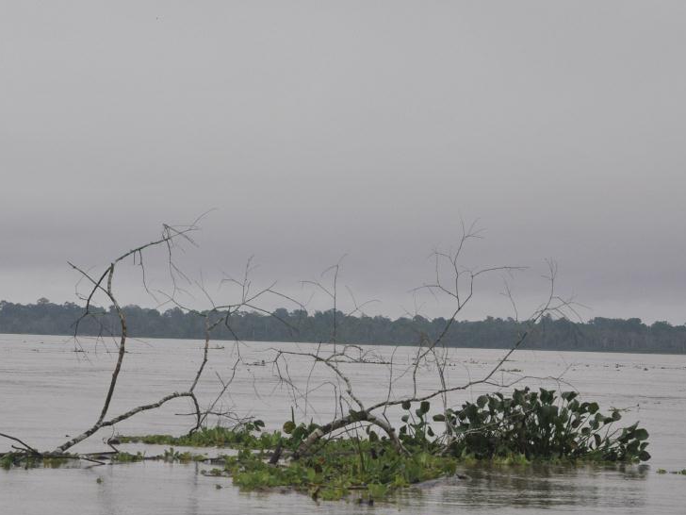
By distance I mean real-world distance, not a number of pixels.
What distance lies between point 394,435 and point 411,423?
238 centimetres

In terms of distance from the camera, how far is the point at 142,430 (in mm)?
29229

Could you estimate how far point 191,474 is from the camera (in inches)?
760

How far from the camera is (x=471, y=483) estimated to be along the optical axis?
62.5ft

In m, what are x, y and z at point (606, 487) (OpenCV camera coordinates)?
(4.32, 3.78, 19.23)

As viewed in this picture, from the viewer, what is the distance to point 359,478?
17787 mm

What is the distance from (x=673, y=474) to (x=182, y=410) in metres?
22.1

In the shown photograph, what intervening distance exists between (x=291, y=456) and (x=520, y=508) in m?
5.02

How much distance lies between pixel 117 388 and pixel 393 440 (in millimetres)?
33981

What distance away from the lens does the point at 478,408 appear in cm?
2354

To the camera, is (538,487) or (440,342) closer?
(538,487)

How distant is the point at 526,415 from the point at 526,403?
1.07 feet

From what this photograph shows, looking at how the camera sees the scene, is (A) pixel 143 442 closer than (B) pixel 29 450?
No

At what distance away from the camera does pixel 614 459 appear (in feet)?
78.7

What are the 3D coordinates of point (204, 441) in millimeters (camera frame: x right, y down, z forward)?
(-2949, 3943, 24524)

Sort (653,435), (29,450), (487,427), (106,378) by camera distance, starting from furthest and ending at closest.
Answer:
1. (106,378)
2. (653,435)
3. (487,427)
4. (29,450)

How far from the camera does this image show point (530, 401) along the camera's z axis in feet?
77.4

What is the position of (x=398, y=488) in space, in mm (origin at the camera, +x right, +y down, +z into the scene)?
(844, 3536, 17744)

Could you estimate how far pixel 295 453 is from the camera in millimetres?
19259

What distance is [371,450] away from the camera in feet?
65.8

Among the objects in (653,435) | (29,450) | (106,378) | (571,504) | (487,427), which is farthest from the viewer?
(106,378)

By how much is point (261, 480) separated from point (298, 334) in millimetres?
4268

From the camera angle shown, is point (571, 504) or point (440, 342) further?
point (440, 342)
